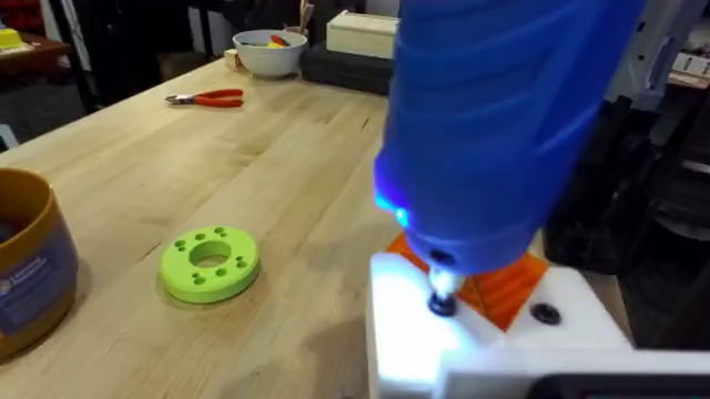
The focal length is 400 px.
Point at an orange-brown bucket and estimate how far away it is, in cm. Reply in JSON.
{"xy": [27, 272], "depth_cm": 28.0}
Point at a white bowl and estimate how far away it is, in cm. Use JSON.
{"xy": [270, 50], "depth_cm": 78.7}
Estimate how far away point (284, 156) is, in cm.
57.7
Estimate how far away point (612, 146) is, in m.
0.403
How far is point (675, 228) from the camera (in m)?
1.635
